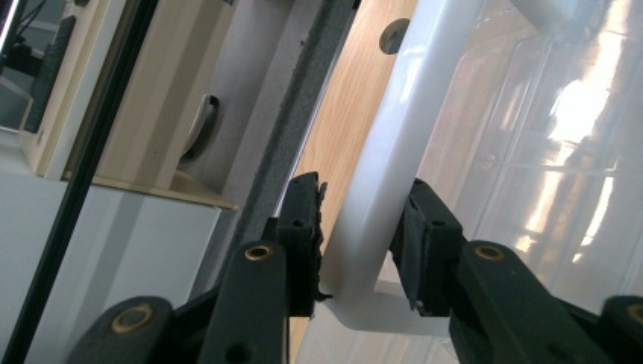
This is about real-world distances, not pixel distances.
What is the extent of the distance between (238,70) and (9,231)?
1191mm

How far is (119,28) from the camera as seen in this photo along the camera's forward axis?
3.363 feet

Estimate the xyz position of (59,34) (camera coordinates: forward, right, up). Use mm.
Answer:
(1227, -986, 552)

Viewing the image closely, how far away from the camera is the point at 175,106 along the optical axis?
124.7cm

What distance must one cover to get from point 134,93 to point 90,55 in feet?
0.55

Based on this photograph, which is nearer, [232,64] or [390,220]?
[390,220]

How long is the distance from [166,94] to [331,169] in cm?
101.9

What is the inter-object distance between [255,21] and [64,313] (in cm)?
157.2

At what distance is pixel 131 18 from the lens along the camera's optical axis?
0.81m

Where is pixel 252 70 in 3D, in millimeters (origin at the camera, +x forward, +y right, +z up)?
(1690, -358, 569)

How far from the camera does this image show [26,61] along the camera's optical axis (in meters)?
1.40

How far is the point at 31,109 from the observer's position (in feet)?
4.02

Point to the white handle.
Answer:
(395,137)

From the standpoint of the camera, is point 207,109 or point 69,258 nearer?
point 69,258

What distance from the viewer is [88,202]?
3.670ft

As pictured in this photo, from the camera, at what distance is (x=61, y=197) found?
1066mm

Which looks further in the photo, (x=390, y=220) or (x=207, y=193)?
(x=207, y=193)

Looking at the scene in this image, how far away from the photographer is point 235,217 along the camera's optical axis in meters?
1.51
